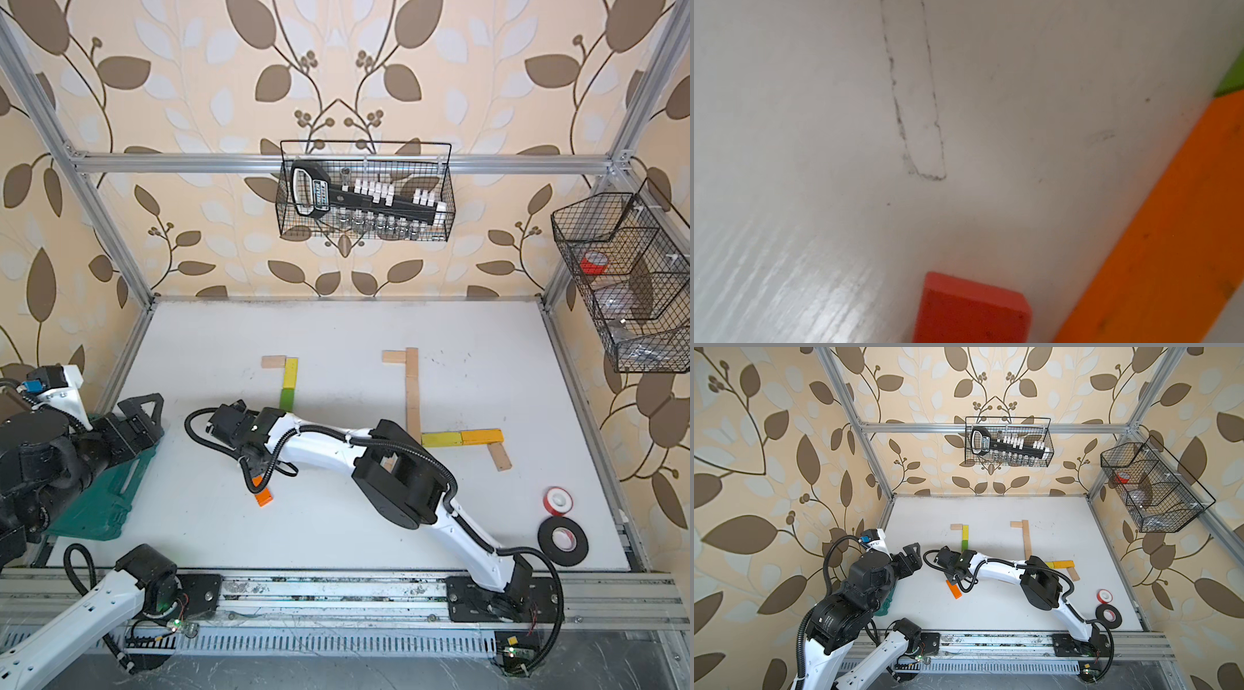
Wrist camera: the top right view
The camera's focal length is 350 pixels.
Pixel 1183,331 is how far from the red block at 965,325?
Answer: 0.06 metres
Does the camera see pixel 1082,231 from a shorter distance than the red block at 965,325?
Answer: No
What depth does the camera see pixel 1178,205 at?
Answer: 0.09 metres
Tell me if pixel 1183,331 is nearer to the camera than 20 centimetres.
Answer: Yes
